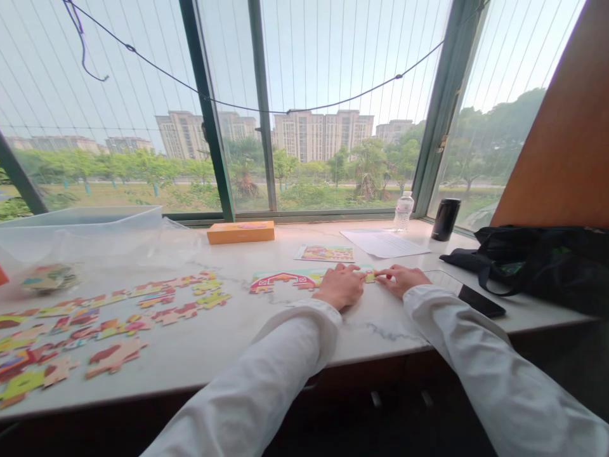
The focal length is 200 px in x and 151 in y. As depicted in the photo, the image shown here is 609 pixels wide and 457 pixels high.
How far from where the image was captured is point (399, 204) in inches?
31.74

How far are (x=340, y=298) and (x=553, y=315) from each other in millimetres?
407

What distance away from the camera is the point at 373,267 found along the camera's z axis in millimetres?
541

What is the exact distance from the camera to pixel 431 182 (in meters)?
0.967

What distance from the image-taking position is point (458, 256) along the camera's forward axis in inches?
20.72

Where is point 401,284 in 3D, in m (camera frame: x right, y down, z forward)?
(0.198, 0.151, 0.400)

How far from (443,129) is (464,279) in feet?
2.827

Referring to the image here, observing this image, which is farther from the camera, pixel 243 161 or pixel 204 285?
pixel 243 161

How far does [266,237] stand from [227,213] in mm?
281

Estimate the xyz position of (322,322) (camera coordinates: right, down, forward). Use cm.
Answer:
(2.7, 18.5, 30.1)

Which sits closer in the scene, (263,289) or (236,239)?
(263,289)

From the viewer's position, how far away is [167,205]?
5.324 meters

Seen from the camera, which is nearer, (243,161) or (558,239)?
(558,239)

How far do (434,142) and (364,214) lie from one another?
0.542 m

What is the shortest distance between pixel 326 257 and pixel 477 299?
1.207ft

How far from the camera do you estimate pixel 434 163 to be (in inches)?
36.37

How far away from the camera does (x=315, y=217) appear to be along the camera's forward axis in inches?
41.08

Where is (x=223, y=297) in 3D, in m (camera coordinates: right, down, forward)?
(-0.166, 0.190, 0.438)

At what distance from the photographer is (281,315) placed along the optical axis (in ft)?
1.027

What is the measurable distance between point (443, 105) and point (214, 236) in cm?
115.3

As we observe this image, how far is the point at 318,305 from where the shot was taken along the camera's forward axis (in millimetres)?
319

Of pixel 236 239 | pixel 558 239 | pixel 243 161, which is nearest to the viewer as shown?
pixel 558 239

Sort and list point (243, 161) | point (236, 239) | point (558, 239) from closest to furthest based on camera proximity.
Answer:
point (558, 239), point (236, 239), point (243, 161)
